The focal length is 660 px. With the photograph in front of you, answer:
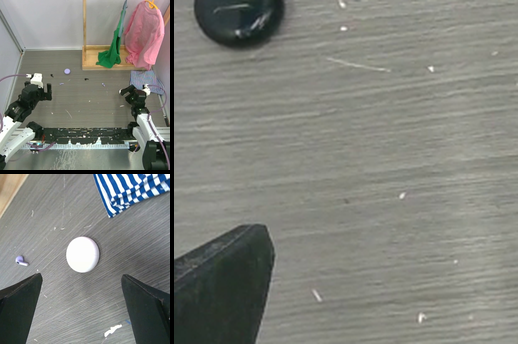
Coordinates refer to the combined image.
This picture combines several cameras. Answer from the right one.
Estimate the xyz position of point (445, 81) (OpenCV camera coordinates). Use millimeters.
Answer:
(55, -50, 360)

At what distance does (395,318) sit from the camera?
0.345 meters

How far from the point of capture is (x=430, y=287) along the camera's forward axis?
0.344 metres

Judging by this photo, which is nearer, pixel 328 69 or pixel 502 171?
pixel 502 171

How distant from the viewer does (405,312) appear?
345mm

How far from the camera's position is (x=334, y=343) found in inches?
13.77

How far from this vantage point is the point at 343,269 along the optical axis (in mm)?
355

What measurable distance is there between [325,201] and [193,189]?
0.074 metres

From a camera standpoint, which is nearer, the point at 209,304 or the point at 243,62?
the point at 209,304

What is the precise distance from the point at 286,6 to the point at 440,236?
0.520 feet

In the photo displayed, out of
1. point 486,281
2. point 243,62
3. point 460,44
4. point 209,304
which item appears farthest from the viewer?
point 243,62

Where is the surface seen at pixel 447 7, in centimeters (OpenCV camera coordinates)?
(5.7, -9.3, 36.6)

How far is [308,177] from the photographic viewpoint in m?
0.367

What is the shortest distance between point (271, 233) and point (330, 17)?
4.92 inches

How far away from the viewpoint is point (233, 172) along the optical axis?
37.6cm

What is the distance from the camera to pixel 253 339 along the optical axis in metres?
0.145

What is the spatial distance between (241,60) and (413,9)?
10.1cm
